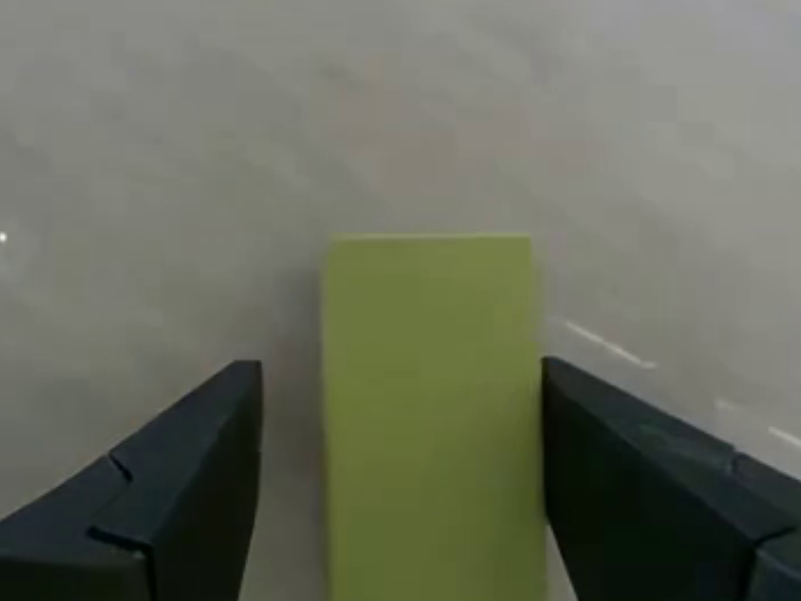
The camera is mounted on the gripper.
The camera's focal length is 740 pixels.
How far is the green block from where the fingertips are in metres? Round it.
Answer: 0.01
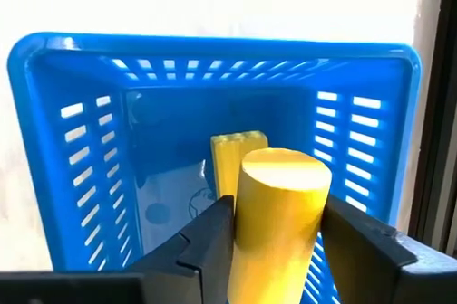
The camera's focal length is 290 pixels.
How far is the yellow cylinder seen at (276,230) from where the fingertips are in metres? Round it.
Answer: 0.02
